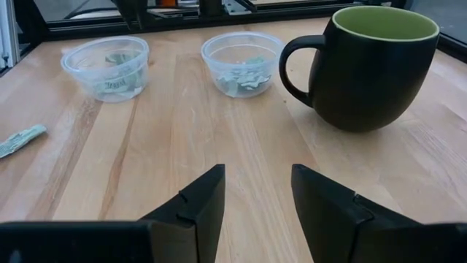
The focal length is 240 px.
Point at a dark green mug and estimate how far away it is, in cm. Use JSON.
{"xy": [372, 66], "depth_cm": 18.9}
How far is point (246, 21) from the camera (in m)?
0.512
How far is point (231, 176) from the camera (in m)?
0.216
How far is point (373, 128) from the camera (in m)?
0.233
